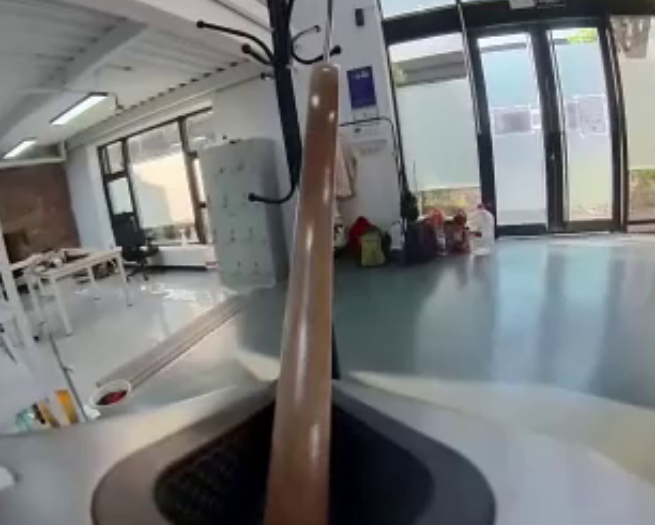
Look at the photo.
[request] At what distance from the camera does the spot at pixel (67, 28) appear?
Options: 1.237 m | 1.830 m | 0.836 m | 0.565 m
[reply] 1.830 m
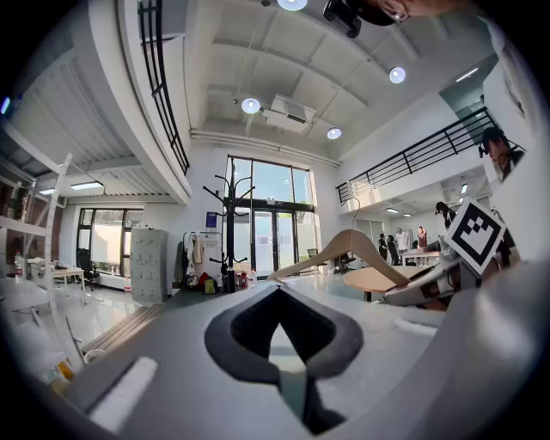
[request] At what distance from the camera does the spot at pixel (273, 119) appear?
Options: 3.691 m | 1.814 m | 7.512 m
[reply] 3.691 m
